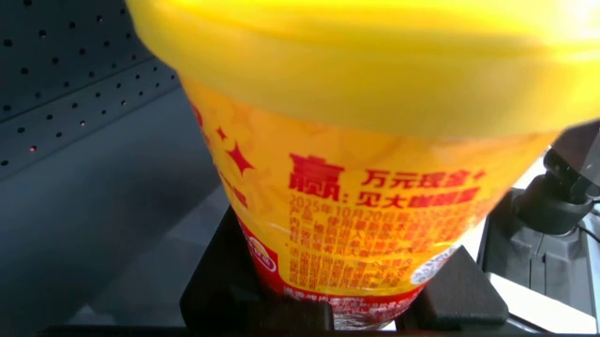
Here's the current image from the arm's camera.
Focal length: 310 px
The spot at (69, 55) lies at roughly 28 centimetres from the camera.
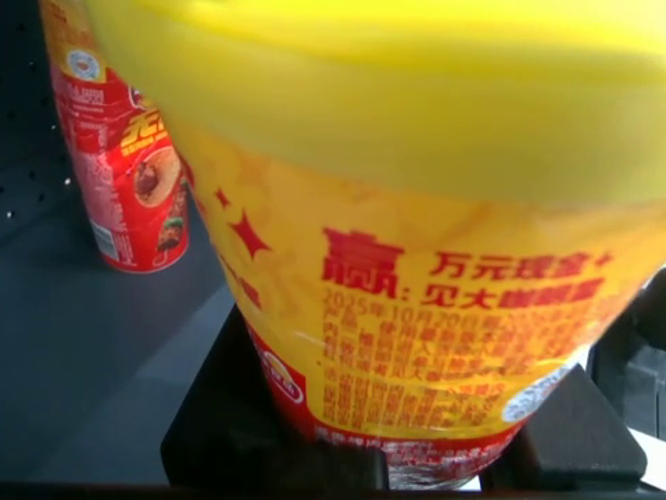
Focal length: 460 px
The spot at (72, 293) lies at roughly 33 centimetres from the camera.
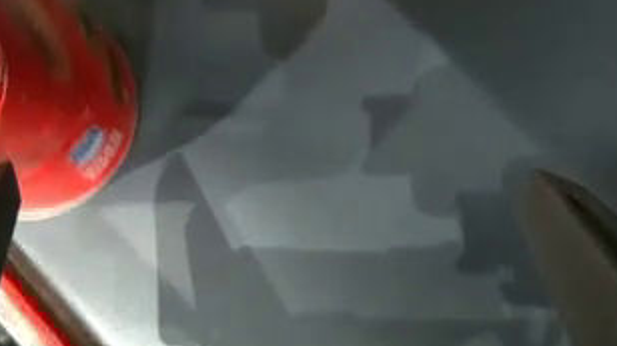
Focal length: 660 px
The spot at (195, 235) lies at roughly 22 centimetres from the camera.
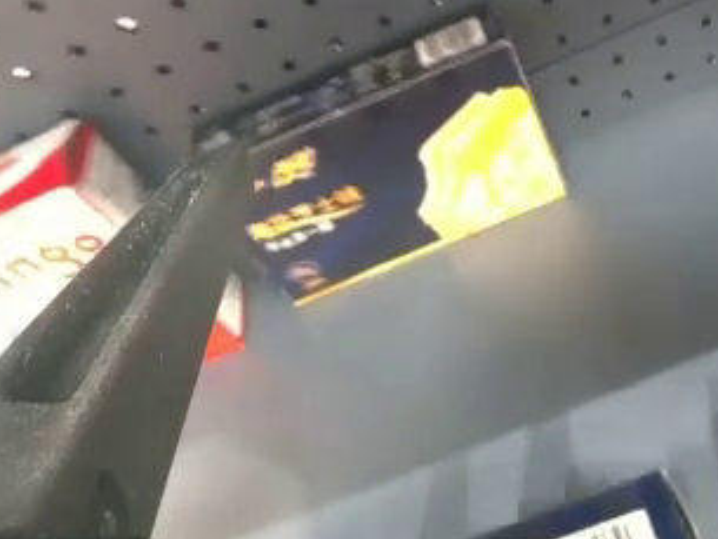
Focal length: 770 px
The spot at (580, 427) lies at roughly 32 centimetres from the camera.
